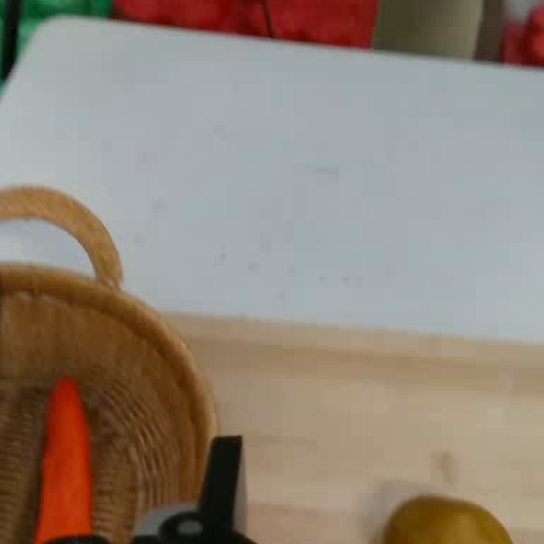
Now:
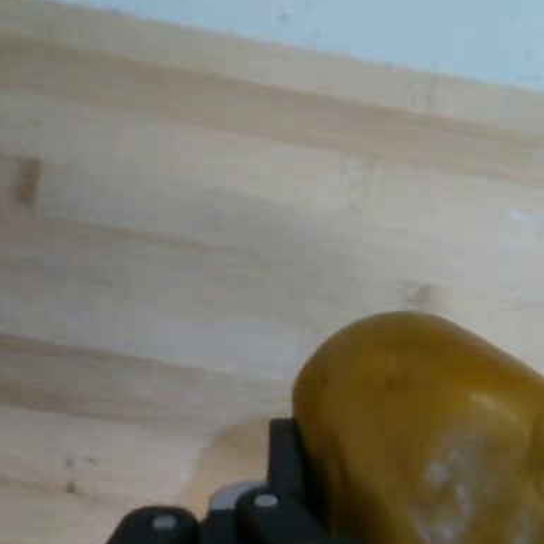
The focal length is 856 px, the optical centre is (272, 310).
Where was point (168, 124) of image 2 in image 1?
[283, 374]
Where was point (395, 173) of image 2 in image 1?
[418, 391]
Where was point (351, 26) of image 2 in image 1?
[381, 310]
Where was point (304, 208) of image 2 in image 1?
[368, 415]
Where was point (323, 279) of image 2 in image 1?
[384, 455]
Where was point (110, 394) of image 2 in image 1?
[271, 529]
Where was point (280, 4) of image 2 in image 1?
[338, 302]
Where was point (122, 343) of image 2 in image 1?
[274, 500]
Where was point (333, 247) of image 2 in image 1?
[388, 436]
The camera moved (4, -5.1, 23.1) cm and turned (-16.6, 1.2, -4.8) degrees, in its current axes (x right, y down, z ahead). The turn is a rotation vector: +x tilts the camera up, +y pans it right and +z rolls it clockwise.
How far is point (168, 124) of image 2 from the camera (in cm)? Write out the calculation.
Same point in image 1: (283, 374)
Lens distortion: small
Corrected for the turn = (283, 374) rotated by (16.6, -1.2, 4.8) degrees = (270, 123)
Parallax in x = 270 - 168 = 102 px
Pixels from centre = 270 - 272 = -2 px
Depth = (focal length * move right - pixels from centre * move ahead) / parallax = (856 * 4 - (-2) * 23.1) / 102 = (3424 - (-46.2)) / 102 = 3470.2 / 102 = 34.0 cm
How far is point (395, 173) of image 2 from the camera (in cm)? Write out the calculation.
Same point in image 1: (418, 391)
Lens distortion: small
Corrected for the turn = (418, 391) rotated by (16.6, -1.2, 4.8) degrees = (404, 152)
Parallax in y = 152 - 173 = -21 px
Pixels from centre = 152 - 310 = -158 px
Depth = (focal length * move down - pixels from centre * move ahead) / parallax = (856 * (-5.1) - (-158) * 23.1) / (-21) = (-4365.6 - (-3649.8)) / (-21) = -715.8 / (-21) = 34.1 cm
